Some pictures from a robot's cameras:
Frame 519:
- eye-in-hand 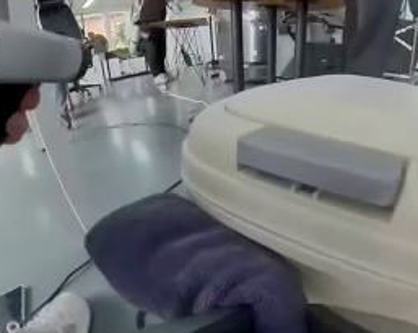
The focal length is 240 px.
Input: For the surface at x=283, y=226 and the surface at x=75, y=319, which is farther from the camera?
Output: the surface at x=75, y=319
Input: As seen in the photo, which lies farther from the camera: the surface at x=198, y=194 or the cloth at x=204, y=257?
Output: the surface at x=198, y=194
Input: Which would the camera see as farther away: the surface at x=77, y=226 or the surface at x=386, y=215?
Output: the surface at x=77, y=226
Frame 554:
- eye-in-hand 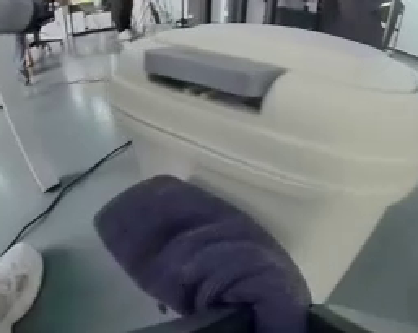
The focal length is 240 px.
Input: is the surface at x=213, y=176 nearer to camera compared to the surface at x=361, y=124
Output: no
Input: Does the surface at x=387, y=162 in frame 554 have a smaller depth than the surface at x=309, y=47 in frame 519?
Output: yes
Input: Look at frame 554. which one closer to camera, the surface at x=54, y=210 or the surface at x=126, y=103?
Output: the surface at x=126, y=103
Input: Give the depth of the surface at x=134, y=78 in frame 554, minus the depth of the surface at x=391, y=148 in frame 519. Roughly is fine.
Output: 2 in
